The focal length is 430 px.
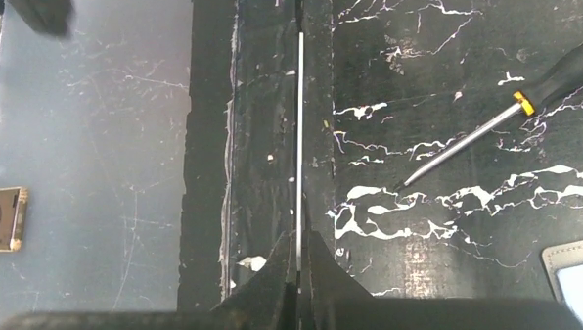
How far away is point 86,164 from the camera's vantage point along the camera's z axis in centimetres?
48.9

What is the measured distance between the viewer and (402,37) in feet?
1.081

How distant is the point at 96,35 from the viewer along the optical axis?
1.743 feet

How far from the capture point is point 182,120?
0.427m

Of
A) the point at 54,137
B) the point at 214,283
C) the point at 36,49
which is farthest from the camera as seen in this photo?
the point at 36,49

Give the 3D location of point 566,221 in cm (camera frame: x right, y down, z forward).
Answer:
(16.8, 3.5, 24.9)

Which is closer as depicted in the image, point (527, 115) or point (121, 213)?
point (527, 115)

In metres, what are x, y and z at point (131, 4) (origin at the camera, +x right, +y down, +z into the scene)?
(-0.186, -0.186, 0.508)

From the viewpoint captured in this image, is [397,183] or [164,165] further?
[164,165]

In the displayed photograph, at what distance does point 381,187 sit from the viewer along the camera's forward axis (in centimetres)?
31.2

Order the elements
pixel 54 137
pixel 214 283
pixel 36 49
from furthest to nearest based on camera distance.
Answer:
pixel 36 49 > pixel 54 137 > pixel 214 283

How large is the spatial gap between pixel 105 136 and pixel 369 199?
1.050 ft

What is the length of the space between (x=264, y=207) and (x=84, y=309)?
9.41 inches

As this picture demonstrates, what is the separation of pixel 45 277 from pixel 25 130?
204 millimetres

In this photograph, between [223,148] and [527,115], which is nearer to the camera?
[527,115]

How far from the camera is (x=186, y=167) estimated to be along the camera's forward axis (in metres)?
0.410

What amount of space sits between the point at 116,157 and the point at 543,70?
1.333ft

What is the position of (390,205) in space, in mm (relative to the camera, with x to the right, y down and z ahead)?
(72, 29, 306)

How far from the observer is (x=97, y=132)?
0.491 metres

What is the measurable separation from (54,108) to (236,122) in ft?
0.959

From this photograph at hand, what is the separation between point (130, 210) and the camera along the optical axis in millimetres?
438

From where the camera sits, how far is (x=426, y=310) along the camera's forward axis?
33 mm
